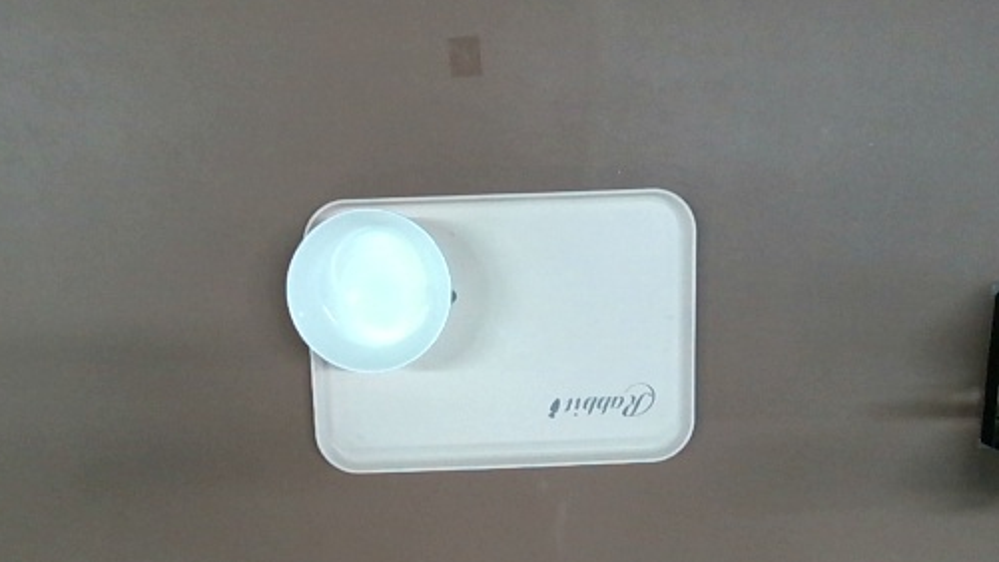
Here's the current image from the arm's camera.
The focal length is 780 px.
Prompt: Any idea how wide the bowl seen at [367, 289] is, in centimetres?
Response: Around 12.0 centimetres

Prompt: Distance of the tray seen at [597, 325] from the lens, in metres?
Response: Around 0.618 metres

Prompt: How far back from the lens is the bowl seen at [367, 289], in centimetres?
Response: Around 59.3 centimetres

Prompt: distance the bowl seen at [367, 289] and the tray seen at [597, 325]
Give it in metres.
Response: Around 0.184 metres

